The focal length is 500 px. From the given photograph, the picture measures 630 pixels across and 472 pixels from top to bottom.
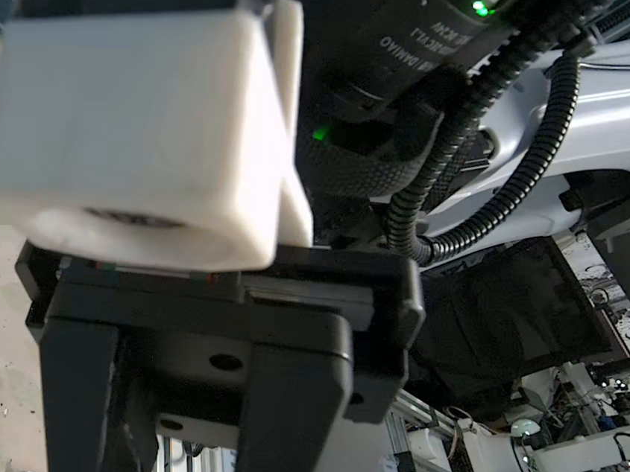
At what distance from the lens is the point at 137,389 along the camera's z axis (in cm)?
11.6

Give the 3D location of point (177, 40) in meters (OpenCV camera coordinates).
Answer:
(-0.014, -0.018, 0.049)

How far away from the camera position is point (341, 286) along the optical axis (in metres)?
0.127

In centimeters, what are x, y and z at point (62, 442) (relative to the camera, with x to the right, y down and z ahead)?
(-5.2, 4.2, 9.6)

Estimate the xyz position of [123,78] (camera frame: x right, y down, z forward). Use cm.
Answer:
(-1.9, -1.5, 4.7)

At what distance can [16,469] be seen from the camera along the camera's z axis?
303 mm

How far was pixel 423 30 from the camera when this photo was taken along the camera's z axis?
0.135m

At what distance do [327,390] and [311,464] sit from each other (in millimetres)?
14

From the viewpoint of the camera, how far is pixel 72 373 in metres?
0.101

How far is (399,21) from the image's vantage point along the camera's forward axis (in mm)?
135

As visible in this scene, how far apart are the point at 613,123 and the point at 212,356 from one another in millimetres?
243

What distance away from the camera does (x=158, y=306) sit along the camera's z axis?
4.35 inches

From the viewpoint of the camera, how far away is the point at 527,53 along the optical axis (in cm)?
13.6

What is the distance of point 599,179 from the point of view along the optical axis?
367mm
